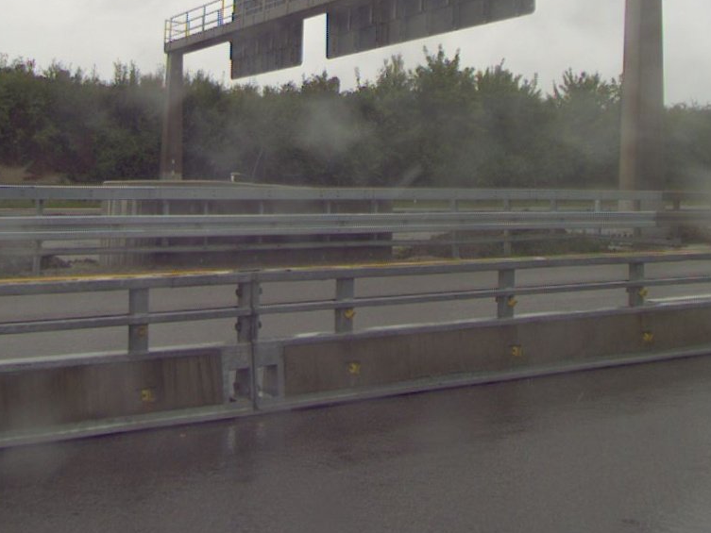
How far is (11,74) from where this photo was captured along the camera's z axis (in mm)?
37914

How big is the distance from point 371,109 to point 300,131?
8.20 meters

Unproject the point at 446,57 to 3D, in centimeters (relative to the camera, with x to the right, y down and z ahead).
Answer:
(491, -1115, 5191)

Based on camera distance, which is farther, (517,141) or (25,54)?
(517,141)

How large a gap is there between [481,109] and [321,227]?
133ft

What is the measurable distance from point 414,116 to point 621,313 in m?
41.6

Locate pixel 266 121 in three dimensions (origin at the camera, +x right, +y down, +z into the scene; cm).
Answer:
(-424, -666, 4393)

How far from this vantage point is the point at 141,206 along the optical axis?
42.3ft

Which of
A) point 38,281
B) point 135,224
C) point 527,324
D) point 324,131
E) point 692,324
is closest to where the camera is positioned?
point 527,324

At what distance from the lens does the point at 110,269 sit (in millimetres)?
11558

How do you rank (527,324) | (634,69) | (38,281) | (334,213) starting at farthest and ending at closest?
(634,69) → (334,213) → (38,281) → (527,324)

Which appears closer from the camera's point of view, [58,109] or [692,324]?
[692,324]

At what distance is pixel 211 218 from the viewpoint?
13.7m

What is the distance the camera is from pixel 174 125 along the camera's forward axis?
40.0 meters

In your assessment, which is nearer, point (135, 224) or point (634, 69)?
point (135, 224)

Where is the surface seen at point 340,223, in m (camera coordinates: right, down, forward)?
(-0.28, -0.70, 15.76)

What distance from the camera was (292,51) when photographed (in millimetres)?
34172

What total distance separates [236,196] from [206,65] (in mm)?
32507

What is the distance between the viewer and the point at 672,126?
61593mm

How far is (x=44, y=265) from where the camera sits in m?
11.5

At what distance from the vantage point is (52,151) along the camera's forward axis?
127 feet

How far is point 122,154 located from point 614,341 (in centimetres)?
3446

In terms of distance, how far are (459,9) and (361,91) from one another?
2325 cm
